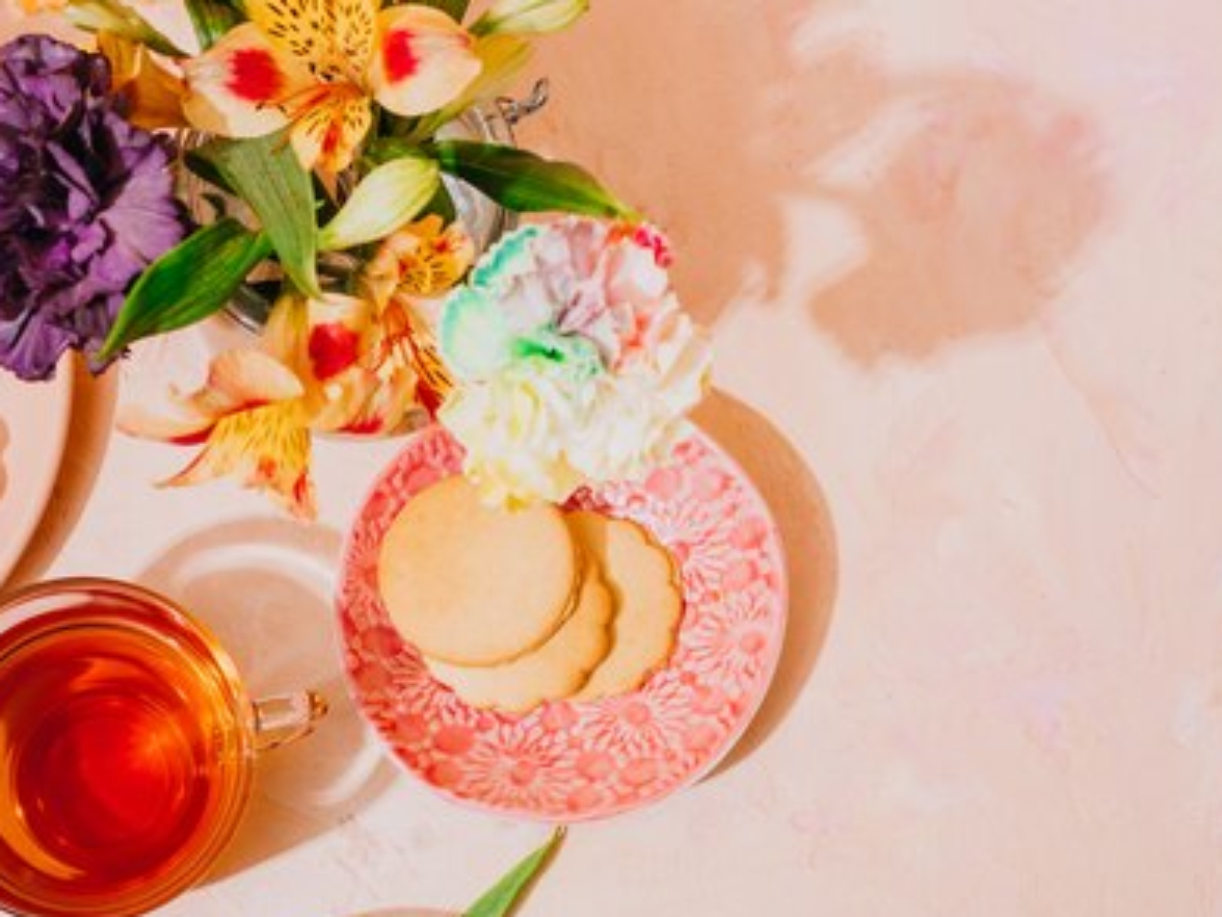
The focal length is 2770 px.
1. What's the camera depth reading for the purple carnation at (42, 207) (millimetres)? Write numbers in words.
Six hundred fifteen millimetres
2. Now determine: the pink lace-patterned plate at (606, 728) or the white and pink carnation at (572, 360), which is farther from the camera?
The pink lace-patterned plate
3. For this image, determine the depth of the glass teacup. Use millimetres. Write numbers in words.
Seven hundred seventy-nine millimetres
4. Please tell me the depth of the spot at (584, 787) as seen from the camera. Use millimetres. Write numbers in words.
Seven hundred sixty-seven millimetres
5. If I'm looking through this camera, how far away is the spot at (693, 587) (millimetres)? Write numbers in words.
Seven hundred seventy-six millimetres
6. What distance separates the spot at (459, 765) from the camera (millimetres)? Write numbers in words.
Seven hundred sixty-seven millimetres
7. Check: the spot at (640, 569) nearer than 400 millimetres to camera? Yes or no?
No
